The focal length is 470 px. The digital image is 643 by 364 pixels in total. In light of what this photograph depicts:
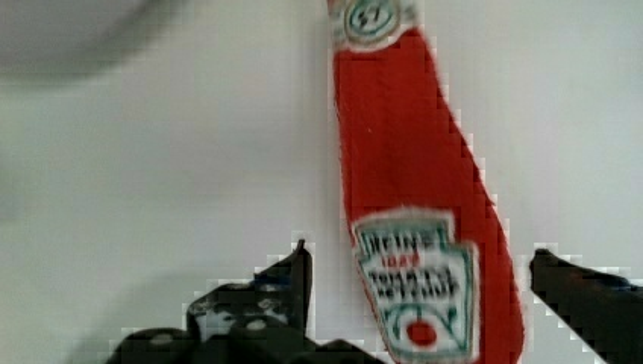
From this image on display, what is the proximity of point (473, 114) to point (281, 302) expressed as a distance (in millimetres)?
155

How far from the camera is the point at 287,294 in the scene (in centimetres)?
11.7

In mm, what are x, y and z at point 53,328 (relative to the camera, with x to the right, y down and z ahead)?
(-132, 73, 226)

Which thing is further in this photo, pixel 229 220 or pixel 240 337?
pixel 229 220

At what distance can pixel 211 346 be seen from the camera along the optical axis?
0.327ft

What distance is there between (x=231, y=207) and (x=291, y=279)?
0.11 metres

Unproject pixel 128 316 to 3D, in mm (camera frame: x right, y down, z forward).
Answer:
(-96, 67, 225)

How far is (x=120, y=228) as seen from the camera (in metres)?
0.23

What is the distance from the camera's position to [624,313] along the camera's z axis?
0.393 feet

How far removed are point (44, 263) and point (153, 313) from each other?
58mm

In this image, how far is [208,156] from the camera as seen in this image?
229 mm

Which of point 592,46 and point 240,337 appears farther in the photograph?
point 592,46

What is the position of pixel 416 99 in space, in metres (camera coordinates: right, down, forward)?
(0.034, -0.030, 0.183)

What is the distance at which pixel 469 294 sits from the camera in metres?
0.18

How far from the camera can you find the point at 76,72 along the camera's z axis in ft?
0.75

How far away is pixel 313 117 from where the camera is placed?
229 millimetres

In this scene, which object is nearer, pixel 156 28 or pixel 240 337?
pixel 240 337

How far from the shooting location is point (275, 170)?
0.749 feet

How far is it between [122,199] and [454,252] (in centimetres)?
15.7

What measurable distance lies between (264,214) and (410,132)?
0.282ft

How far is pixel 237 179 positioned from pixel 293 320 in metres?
0.13
